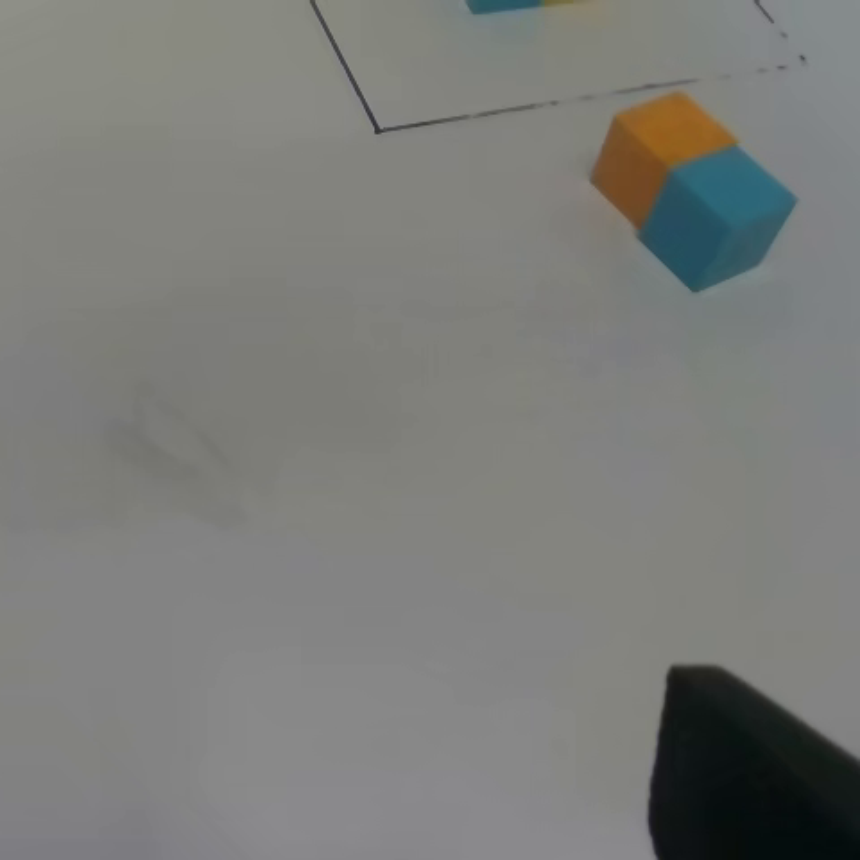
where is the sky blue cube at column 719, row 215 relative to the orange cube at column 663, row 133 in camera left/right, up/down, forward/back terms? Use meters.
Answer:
0.012 meters to the right / 0.042 meters down / 0.030 meters back.
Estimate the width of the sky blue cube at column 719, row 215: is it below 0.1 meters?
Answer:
Yes.
